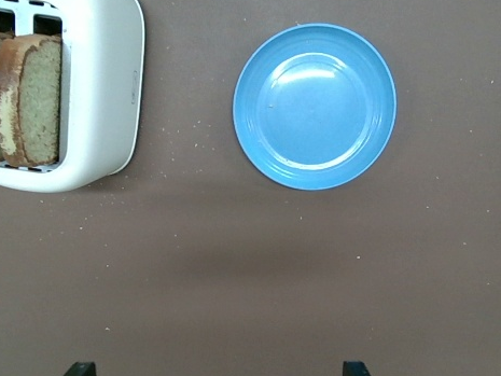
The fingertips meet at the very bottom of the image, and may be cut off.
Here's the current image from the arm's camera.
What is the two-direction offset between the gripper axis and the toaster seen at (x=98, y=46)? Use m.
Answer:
0.124 to the left, 0.193 up
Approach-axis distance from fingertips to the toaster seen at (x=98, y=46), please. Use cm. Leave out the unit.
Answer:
22.8
